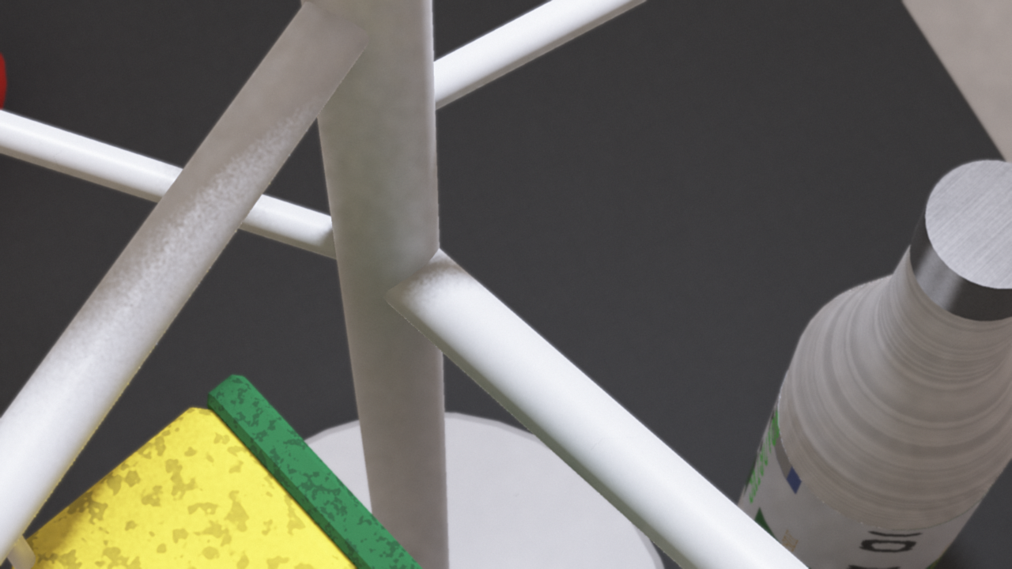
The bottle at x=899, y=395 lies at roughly 479 mm from the camera.
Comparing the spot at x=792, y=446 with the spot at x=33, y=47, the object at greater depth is the spot at x=33, y=47.
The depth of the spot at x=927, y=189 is 694 mm.
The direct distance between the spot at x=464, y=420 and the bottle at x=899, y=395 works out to 194 mm.
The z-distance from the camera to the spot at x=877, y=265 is 682 mm.
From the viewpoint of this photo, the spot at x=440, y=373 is 401 mm away.
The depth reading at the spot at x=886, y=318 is 469 mm.
